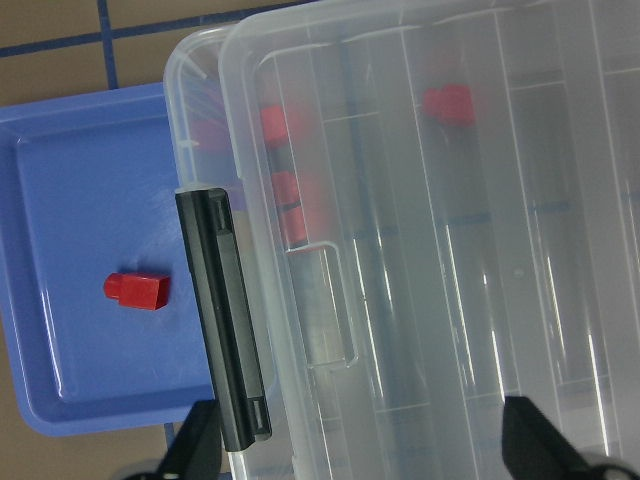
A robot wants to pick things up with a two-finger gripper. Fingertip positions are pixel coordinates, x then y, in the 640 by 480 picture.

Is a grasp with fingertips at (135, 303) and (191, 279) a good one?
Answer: No

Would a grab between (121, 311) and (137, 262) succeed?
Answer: Yes

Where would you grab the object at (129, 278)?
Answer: [[135, 314], [140, 263]]

